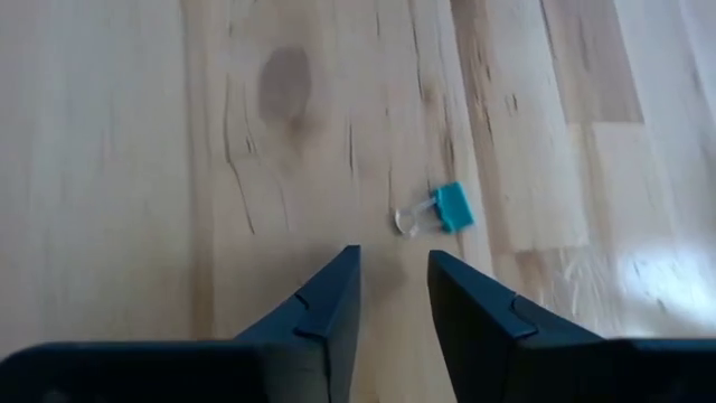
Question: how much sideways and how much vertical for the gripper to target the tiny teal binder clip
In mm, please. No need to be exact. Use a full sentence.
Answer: The planar move that aligns the end effector with the tiny teal binder clip is 17 millimetres to the right and 14 millimetres up.

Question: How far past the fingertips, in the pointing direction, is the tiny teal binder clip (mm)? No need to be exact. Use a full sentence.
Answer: Along the gripper's pointing direction, the tiny teal binder clip lies ahead of the fingertips by 16 millimetres.

